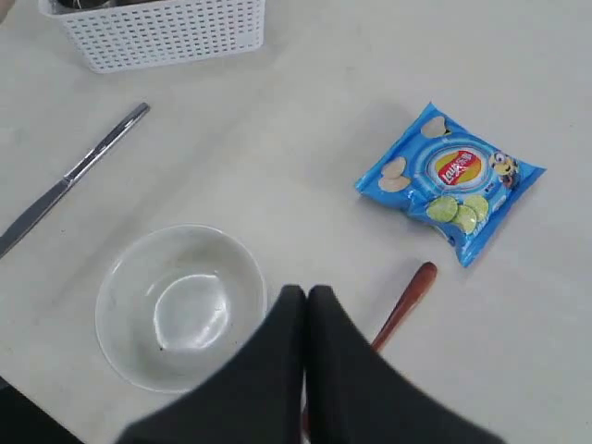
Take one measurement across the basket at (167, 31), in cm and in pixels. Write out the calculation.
Real size ≈ 19.4 cm
Edge pixels: (69, 36), (263, 36)
Size in pixels = 263 - 69 = 194 px
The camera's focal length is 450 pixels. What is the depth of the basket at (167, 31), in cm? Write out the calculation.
Distance = focal length * real size / size in pixels = 450 * 19.4 / 194 = 45.0 cm
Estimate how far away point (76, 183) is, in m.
0.445
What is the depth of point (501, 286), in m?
0.405
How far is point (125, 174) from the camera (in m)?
0.449
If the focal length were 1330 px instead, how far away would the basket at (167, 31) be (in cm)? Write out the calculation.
Distance = focal length * real size / size in pixels = 1330 * 19.4 / 194 = 133.0 cm
